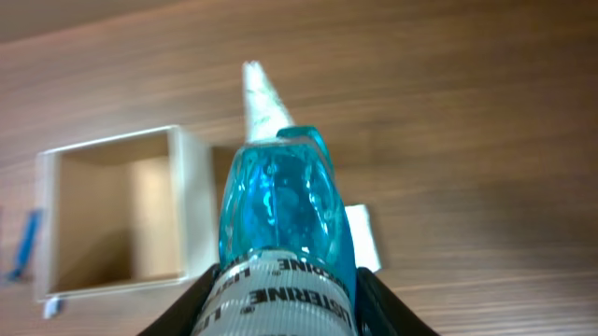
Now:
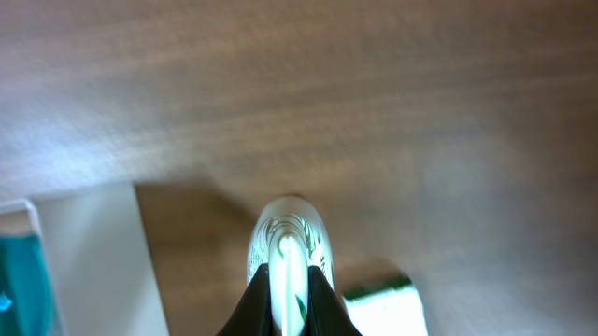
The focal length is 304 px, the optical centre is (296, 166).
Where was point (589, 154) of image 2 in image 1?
[482, 136]
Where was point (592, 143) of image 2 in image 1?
[483, 129]
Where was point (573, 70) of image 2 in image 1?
[467, 87]
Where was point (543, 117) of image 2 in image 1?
[450, 113]
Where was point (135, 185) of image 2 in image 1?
[211, 147]
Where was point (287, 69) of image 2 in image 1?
[297, 88]
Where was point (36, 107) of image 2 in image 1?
[168, 107]
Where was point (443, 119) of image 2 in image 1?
[386, 114]
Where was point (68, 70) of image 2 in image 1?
[186, 89]
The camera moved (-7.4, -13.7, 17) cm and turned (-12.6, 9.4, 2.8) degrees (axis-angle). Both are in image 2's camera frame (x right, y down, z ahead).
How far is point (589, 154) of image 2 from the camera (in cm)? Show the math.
Same point in image 1: (482, 136)
Lens distortion: small
Corrected for the turn = (482, 136) rotated by (12.6, -9.4, -2.8) degrees = (423, 63)
Parallax in x = 423 − 589 = -166 px
Pixels from centre = 423 − 296 = 127 px
Depth = (focal length × move right − pixels from centre × move ahead) ÷ parallax = (304 × (-7.4) − 127 × 17) ÷ (-166) = (-2249.6 − 2159) ÷ (-166) = -4408.6 ÷ (-166) = 26.6 cm
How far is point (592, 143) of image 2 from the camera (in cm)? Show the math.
Same point in image 1: (483, 129)
Lens distortion: small
Corrected for the turn = (483, 129) rotated by (12.6, -9.4, -2.8) degrees = (424, 56)
Parallax in x = 424 − 592 = -168 px
Pixels from centre = 424 − 296 = 128 px
Depth = (focal length × move right − pixels from centre × move ahead) ÷ parallax = (304 × (-7.4) − 128 × 17) ÷ (-168) = (-2249.6 − 2176) ÷ (-168) = -4425.6 ÷ (-168) = 26.3 cm
